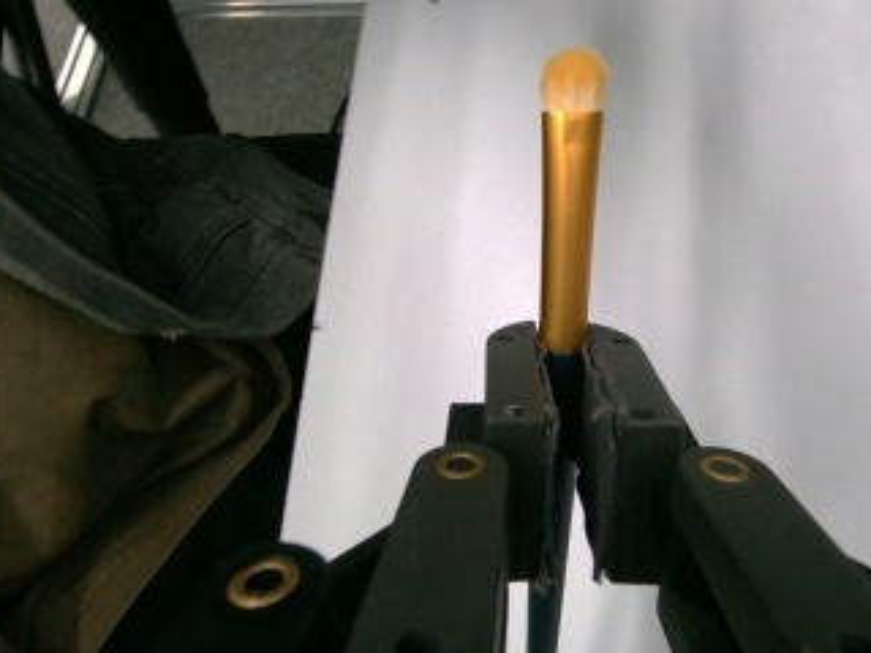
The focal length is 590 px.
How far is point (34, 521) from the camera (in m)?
0.26
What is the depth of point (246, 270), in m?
0.33
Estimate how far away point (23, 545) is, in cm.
26.0
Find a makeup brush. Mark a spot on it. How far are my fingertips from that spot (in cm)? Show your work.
Where the fingertips would meet: pixel (544, 361), depth: about 11.2 cm
Makeup brush: pixel (575, 74), depth: about 7.9 cm
Ahead = object depth - fingertip depth = 7.9 - 11.2 = -3.3 cm
Right of the fingertips: about 0.2 cm
Down from the fingertips: about -4.0 cm
Total distance = sqrt(ahead^2 + right^2 + down^2) = sqrt((-3.3)^2 + 0.2^2 + (-4.0)^2) = 5.2 cm
